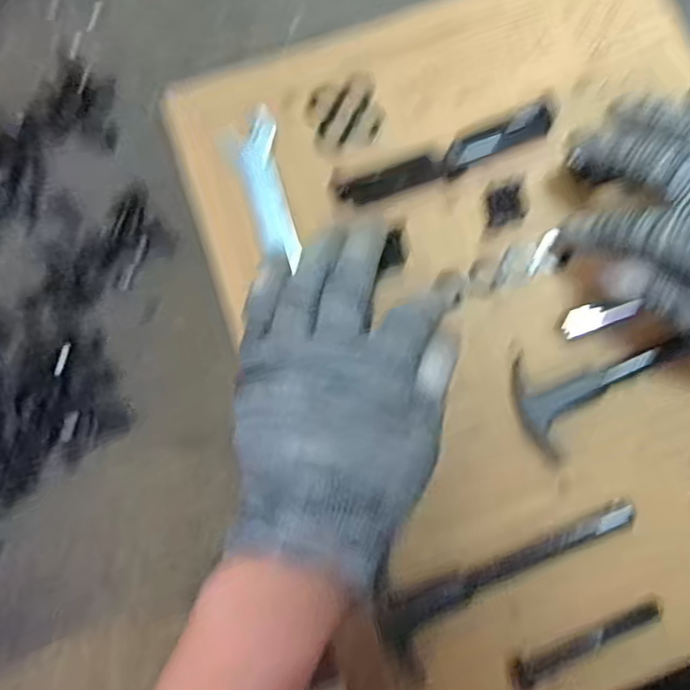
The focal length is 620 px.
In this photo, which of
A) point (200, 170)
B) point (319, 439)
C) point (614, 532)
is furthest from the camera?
point (200, 170)

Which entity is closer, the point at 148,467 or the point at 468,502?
the point at 468,502

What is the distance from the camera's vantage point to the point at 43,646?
1.244 ft

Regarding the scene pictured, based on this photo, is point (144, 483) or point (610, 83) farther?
point (144, 483)

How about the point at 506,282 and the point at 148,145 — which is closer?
the point at 506,282

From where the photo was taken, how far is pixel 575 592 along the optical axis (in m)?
0.314

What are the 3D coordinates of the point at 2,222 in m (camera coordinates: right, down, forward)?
(-0.186, -0.075, 0.395)

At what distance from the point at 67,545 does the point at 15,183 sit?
7.83 inches

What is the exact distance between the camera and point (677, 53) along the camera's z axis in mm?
307

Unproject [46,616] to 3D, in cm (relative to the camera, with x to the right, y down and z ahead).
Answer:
(-13.9, 12.8, 38.0)

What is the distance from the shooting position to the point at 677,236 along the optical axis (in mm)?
241

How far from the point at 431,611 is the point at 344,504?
0.303 ft

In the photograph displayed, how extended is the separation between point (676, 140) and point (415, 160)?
0.143 metres

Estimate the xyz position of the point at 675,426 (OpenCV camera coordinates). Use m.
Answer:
(0.172, 0.043, 0.304)

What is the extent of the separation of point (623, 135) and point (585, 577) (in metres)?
0.218

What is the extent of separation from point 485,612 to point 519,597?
1.8 cm

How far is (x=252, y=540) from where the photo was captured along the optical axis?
0.277 meters

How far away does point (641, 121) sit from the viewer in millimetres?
264

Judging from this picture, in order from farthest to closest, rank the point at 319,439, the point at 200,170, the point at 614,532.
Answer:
the point at 200,170, the point at 614,532, the point at 319,439

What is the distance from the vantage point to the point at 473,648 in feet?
1.040

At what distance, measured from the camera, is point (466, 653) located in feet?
1.038

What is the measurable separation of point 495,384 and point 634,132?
0.148 m

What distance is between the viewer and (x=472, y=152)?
33.2cm
